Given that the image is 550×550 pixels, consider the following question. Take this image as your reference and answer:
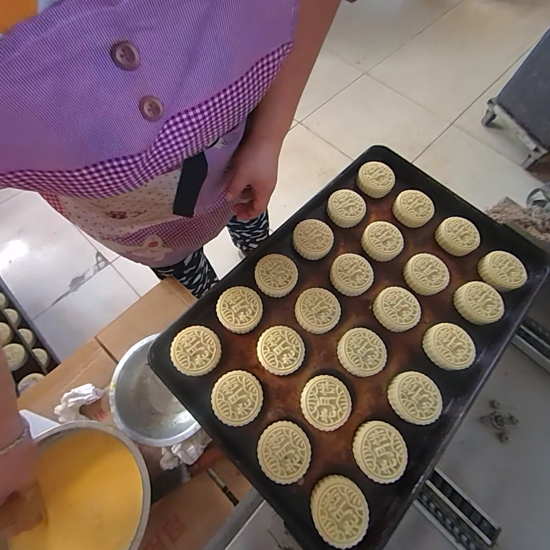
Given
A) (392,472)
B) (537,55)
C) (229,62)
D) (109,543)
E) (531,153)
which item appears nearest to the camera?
(229,62)

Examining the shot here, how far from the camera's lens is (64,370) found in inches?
23.23

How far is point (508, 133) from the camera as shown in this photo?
4.953 ft

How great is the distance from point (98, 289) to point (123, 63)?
123.7 centimetres

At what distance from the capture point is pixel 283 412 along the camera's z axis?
44.2 cm

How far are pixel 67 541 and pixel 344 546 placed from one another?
405mm

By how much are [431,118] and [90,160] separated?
1878 mm

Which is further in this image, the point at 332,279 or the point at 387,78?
the point at 387,78

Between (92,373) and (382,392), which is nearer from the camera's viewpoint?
(382,392)

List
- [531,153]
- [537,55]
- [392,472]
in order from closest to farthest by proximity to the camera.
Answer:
[392,472]
[537,55]
[531,153]

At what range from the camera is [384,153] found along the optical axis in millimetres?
596

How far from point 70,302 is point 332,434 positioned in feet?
3.956

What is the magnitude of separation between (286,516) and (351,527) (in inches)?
3.24

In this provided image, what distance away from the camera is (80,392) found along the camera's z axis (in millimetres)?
552

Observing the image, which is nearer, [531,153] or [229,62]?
[229,62]

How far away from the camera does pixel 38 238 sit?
1.265 m

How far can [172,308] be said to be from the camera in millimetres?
653

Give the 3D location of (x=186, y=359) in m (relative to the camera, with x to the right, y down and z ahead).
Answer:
(-0.129, 0.123, 0.436)

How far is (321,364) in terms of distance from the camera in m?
0.471

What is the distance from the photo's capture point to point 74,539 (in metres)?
0.446

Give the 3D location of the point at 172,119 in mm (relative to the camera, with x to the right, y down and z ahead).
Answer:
(-82, -123, 239)

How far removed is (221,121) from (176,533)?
0.616 m

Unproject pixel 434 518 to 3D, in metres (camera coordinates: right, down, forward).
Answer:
(0.224, 0.342, 0.421)
